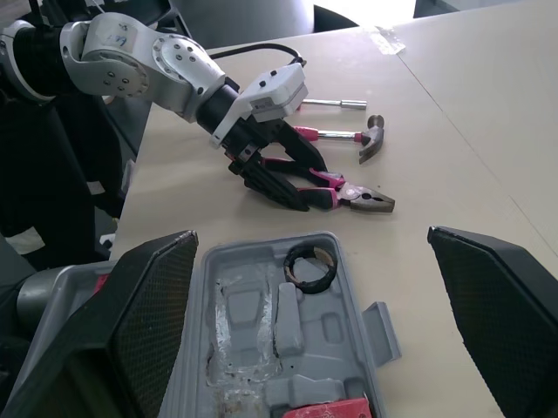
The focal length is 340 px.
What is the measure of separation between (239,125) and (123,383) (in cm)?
27.7

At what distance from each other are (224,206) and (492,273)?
0.313 m

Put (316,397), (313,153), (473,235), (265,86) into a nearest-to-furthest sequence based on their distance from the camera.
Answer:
1. (473,235)
2. (316,397)
3. (265,86)
4. (313,153)

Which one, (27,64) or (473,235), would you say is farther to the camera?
(27,64)

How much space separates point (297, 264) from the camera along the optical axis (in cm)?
29.8

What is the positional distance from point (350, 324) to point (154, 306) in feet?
0.679

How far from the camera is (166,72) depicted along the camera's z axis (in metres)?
0.301

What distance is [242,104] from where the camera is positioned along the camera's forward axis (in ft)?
0.983

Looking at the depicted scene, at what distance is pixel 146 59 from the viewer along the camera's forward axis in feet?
0.960

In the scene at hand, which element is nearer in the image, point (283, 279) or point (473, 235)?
point (473, 235)

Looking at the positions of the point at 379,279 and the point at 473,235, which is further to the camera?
the point at 379,279

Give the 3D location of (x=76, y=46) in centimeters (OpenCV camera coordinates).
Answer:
(-17.7, -14.2, 29.3)

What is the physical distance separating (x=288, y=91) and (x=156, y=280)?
0.797ft

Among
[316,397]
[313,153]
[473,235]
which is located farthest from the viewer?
[313,153]

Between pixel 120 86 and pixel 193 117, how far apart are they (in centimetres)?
7.0

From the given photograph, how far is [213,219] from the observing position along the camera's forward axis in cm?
35.6

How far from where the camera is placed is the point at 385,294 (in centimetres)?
28.2

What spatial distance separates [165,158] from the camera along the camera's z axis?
1.426ft

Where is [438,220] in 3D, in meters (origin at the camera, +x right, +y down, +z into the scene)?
(0.153, 0.010, 0.328)

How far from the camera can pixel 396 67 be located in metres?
0.531

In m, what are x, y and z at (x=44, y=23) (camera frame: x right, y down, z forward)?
(-0.214, -0.169, 0.306)

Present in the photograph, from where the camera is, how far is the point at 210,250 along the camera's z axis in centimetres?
29.9
